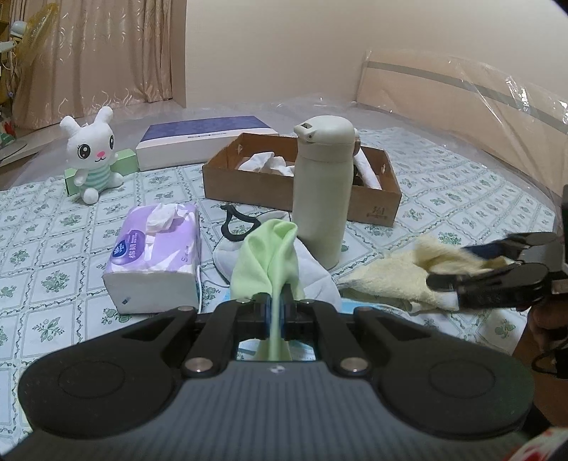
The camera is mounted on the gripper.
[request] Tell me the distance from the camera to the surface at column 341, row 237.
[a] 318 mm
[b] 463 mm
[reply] [a]
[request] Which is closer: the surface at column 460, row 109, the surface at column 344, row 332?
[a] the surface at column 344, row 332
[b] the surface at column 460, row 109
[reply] [a]
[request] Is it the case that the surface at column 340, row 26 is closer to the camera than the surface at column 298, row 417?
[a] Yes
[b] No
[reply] [b]
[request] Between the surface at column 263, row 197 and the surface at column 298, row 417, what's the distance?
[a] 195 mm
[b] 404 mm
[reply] [b]
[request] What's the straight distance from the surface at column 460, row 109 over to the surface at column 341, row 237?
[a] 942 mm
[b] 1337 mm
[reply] [b]
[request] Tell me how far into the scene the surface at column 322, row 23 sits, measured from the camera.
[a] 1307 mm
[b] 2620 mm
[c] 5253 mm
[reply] [a]
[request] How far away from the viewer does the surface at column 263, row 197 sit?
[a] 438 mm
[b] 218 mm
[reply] [a]
